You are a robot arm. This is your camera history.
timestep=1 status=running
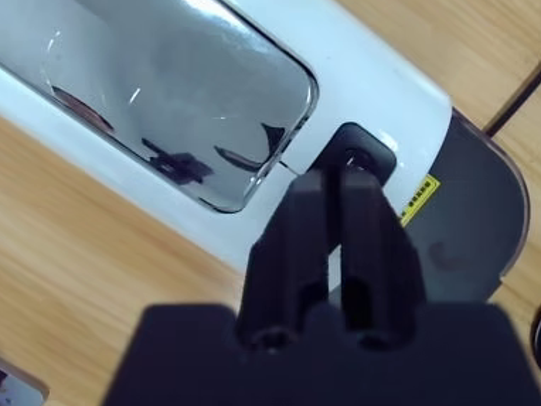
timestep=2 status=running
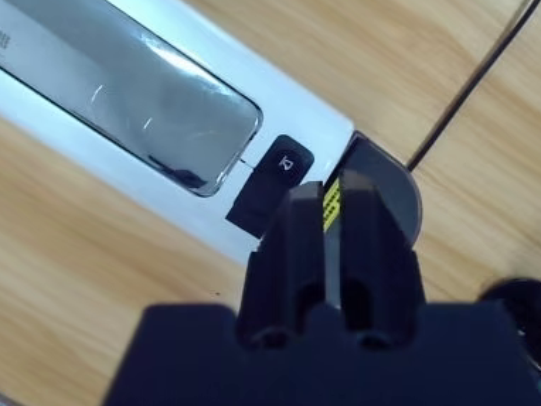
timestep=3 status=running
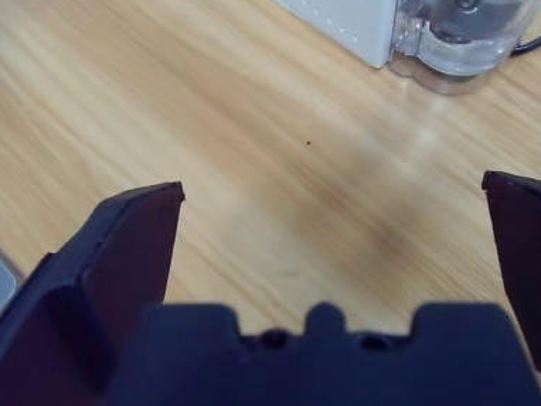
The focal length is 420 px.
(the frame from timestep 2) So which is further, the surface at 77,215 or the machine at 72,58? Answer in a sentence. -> The surface at 77,215 lies farther out.
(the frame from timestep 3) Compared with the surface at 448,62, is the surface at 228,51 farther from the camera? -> Yep
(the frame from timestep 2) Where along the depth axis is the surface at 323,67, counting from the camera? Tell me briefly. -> Somewhere near 406 mm.
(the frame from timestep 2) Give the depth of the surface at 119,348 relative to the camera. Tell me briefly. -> 431 mm, roughly.
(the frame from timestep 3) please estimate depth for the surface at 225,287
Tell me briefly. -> Somewhere near 277 mm.
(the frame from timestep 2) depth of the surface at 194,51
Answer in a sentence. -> It's 197 mm away.
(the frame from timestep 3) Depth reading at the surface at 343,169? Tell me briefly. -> 285 mm.
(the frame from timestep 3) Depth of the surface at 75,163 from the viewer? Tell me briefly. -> 321 mm, roughly.
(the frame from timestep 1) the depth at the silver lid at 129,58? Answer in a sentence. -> I'd say 119 mm.
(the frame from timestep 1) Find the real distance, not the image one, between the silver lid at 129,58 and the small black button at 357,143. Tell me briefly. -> 66 mm or so.
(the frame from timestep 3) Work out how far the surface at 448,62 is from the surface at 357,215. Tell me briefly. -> 113 mm or so.
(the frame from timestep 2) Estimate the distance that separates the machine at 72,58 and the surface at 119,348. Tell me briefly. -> Estimated: 320 mm.
